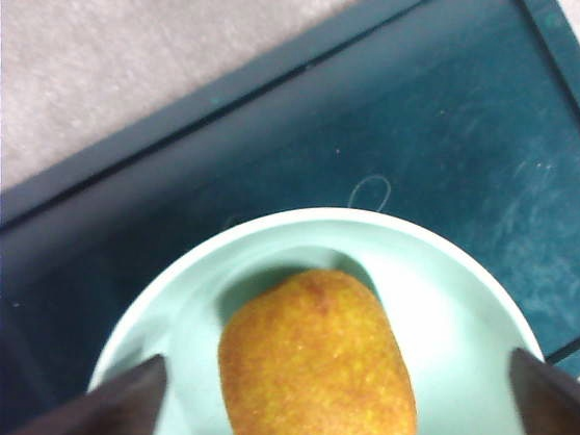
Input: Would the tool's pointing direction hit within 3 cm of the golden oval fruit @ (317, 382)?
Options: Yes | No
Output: Yes
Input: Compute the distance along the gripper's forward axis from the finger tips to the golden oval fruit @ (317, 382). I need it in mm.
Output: 6 mm.
